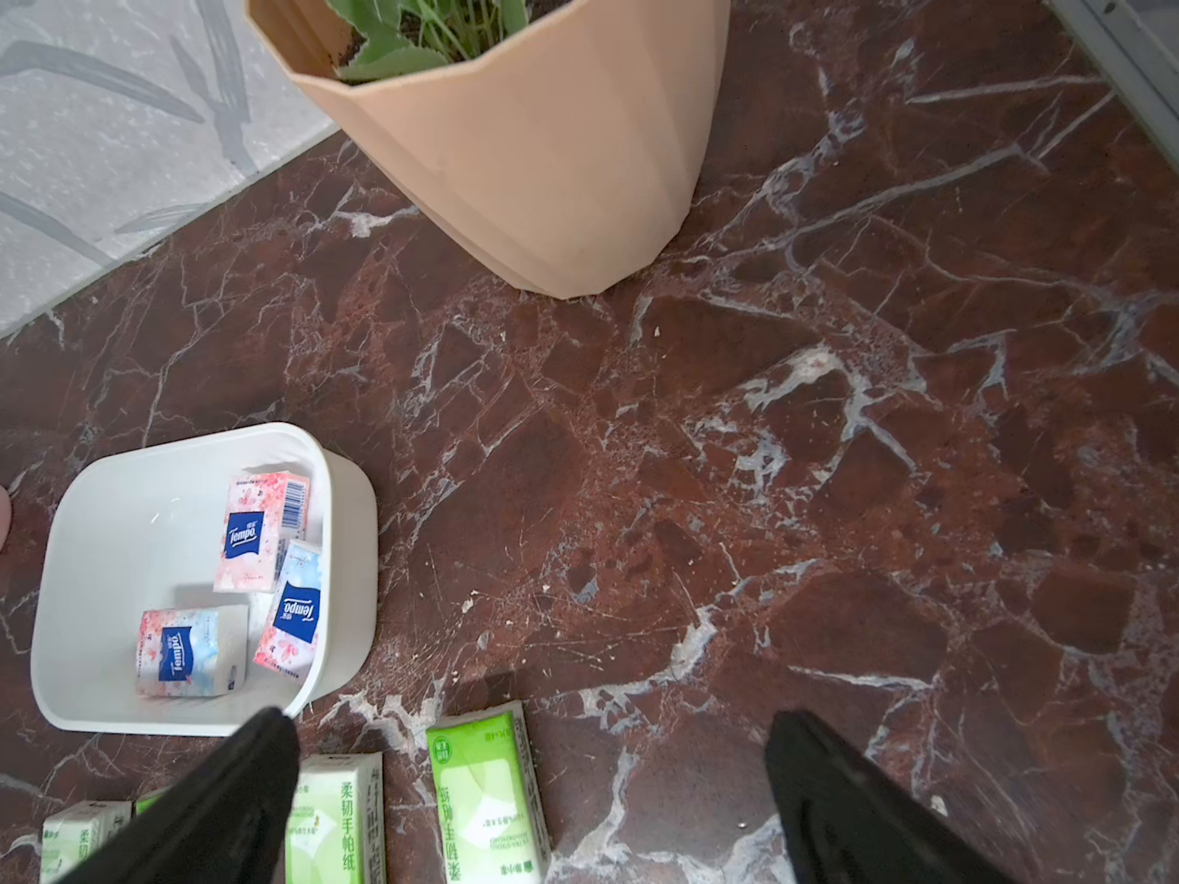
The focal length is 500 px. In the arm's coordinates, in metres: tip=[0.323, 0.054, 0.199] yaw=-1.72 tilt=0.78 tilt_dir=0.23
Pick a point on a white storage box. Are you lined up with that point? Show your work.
White storage box: at (137, 526)
Going straight down, the gripper lands at: (656, 631)
Error right in the image: about -0.399 m
Error up in the image: about 0.062 m
Image right, in the arm's axes = (cos(yaw), sin(yaw)) = (cos(-1.72), sin(-1.72)) = (-0.149, -0.989)
Image up, in the arm's axes = (-sin(yaw), cos(yaw)) = (0.989, -0.149)
Move = error right * image right + error up * image up = -0.399 * (-0.149, -0.989) + 0.062 * (0.989, -0.149) = (0.121, 0.385) m
New position = tip + move = (0.323, 0.054) + (0.121, 0.385) = (0.444, 0.439) m
Distance to move = sqrt(0.121^2 + 0.385^2) = 0.404 m
Lined up (within 0.02 m)? 0.404 >= 0.02, so no
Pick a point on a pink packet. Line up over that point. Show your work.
Pink packet: at (264, 520)
Going straight down, the gripper lands at: (656, 631)
Error right in the image: about -0.251 m
Error up in the image: about 0.060 m
Image right, in the arm's axes = (cos(yaw), sin(yaw)) = (cos(-1.72), sin(-1.72)) = (-0.149, -0.989)
Image up, in the arm's axes = (-sin(yaw), cos(yaw)) = (0.989, -0.149)
Move = error right * image right + error up * image up = -0.251 * (-0.149, -0.989) + 0.060 * (0.989, -0.149) = (0.097, 0.239) m
New position = tip + move = (0.323, 0.054) + (0.097, 0.239) = (0.420, 0.293) m
Distance to move = sqrt(0.097^2 + 0.239^2) = 0.258 m
Lined up already (within 0.02 m)? 0.258 >= 0.02, so no
